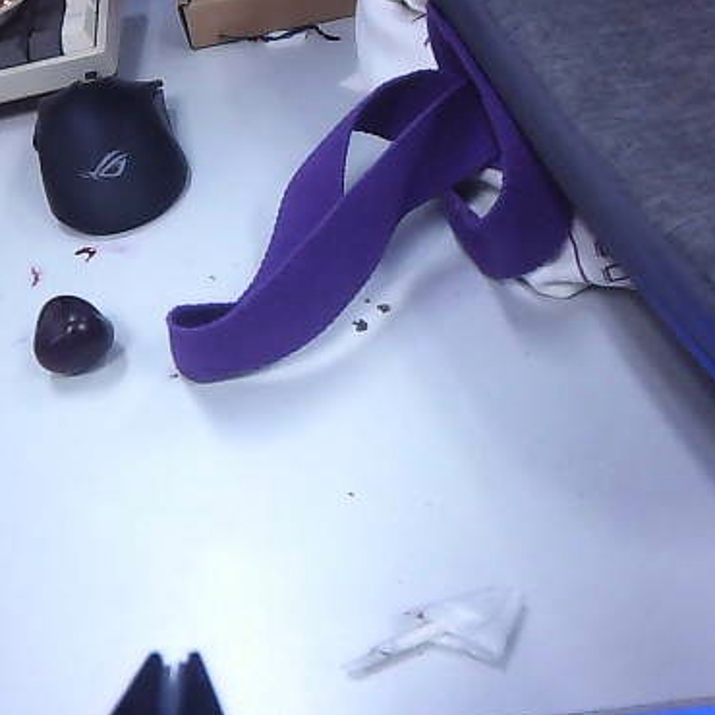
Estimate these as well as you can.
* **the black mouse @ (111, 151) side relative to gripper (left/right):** left
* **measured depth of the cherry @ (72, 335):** 12.3 inches
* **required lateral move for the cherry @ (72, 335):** left
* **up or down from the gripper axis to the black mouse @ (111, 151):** down
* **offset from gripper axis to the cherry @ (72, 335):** 2.4 inches to the left and 3.4 inches down
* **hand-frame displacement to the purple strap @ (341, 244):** 1.3 inches to the right, 2.0 inches down and 8.0 inches forward
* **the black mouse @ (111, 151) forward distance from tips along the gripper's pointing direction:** 12.4 inches
